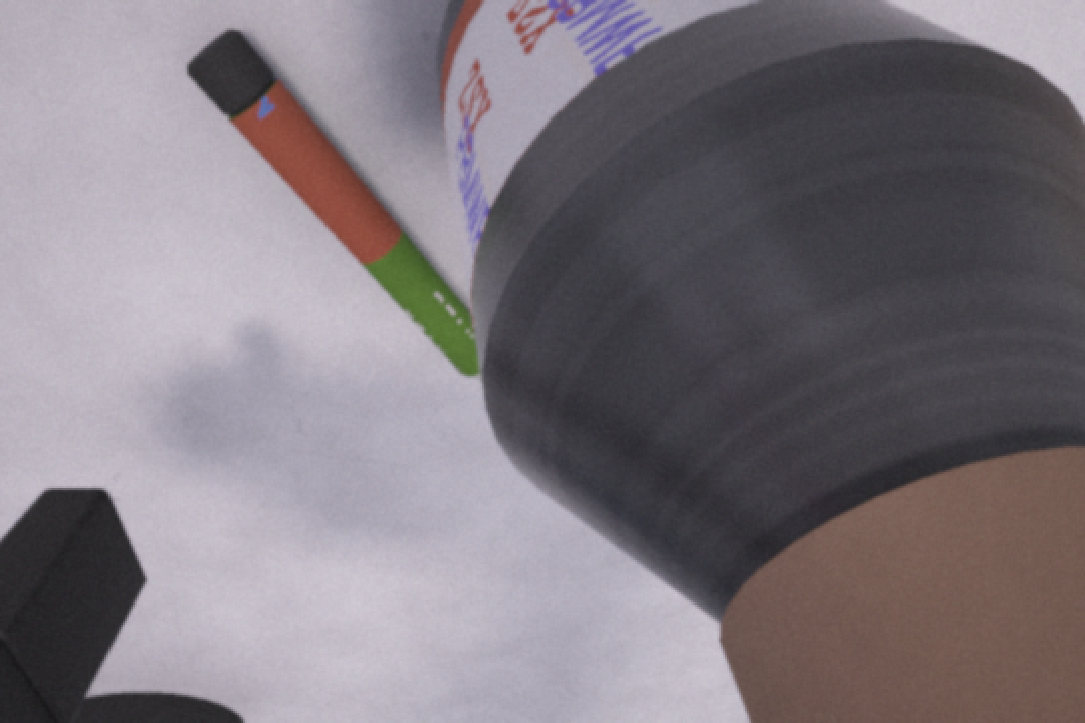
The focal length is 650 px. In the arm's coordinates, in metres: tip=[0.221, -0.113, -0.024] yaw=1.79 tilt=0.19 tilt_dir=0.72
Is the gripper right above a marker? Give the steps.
Marker: pixel (332, 191)
Spot straight below the gripper: (452, 252)
Error right in the picture ≈ -0.024 m
Error up in the picture ≈ 0.023 m
Picture right, in the arm's axes = (cos(yaw), sin(yaw)) = (cos(1.79), sin(1.79)) = (-0.217, 0.976)
Picture up, in the arm's axes = (-sin(yaw), cos(yaw)) = (-0.976, -0.217)
Move = error right · picture right + error up · picture up = -0.024 · (-0.217, 0.976) + 0.023 · (-0.976, -0.217) = (-0.017, -0.028) m
Goal = tip + move = (0.221, -0.113) + (-0.017, -0.028) = (0.204, -0.141) m
Distance to move = √((-0.017)² + (-0.028)²) = 0.033 m
Lined up (within 0.02 m)? 0.033 ≥ 0.02, so no
